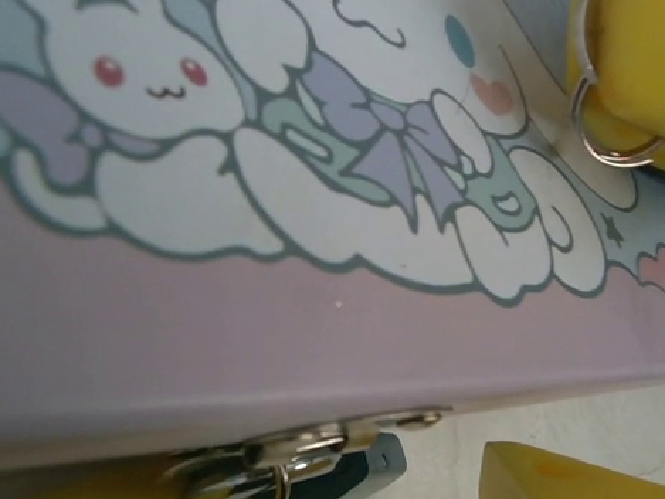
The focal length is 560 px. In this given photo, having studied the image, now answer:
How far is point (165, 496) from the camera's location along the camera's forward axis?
0.232 feet

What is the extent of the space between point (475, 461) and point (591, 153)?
10.4 centimetres

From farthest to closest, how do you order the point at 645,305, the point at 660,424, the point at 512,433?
1. the point at 660,424
2. the point at 512,433
3. the point at 645,305

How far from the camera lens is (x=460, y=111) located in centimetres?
6.5

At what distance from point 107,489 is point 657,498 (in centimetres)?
7.1

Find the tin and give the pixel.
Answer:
(329, 203)

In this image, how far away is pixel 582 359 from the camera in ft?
0.21

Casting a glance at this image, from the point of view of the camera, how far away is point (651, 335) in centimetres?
7.7

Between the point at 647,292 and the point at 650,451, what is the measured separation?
17.8 centimetres

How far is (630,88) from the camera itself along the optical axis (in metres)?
0.06

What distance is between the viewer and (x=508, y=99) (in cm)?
7.3

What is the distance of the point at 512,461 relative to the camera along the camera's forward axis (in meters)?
0.08

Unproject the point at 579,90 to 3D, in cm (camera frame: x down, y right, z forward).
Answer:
(-2.0, 3.1, 7.0)

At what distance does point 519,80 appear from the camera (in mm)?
77

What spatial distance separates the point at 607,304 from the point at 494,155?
0.03 m

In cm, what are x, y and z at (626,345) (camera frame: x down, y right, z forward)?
(1.3, 3.8, 7.1)

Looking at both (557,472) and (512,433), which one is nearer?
(557,472)

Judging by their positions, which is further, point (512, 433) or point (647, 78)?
point (512, 433)
